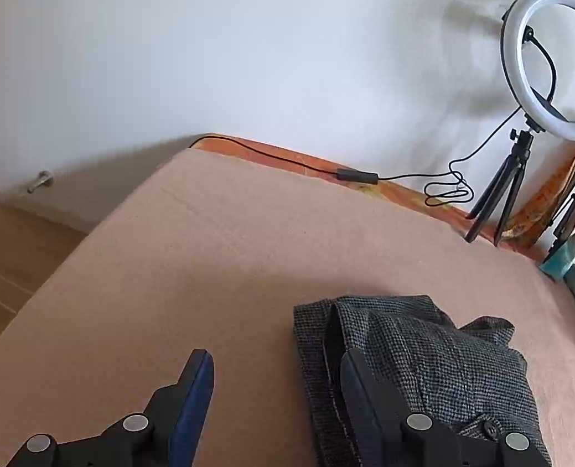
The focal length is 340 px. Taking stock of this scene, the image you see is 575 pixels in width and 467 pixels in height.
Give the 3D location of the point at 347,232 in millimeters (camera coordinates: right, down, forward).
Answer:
(76, -2, 428)

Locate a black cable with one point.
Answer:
(357,173)

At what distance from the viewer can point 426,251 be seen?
44.0cm

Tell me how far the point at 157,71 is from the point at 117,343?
1.671ft

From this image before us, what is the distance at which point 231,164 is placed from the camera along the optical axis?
504 millimetres

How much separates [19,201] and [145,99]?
1.939ft

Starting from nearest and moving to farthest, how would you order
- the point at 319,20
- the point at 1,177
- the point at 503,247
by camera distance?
the point at 319,20 < the point at 503,247 < the point at 1,177

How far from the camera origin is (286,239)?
1.269ft

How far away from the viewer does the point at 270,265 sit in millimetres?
348

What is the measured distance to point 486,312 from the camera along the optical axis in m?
0.37

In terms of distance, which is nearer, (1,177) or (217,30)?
(217,30)

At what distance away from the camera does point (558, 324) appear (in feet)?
1.27

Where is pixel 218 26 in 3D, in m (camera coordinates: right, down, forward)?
(-0.112, -0.352, 0.489)

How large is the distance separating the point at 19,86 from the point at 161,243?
692 mm

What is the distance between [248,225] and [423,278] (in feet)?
0.73

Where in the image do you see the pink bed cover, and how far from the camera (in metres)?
[201,261], 0.330 metres

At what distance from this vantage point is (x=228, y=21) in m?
0.48

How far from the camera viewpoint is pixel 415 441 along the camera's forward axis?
0.07 meters

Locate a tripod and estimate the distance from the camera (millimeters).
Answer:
(521, 148), 425 millimeters

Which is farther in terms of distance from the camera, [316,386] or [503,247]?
[503,247]
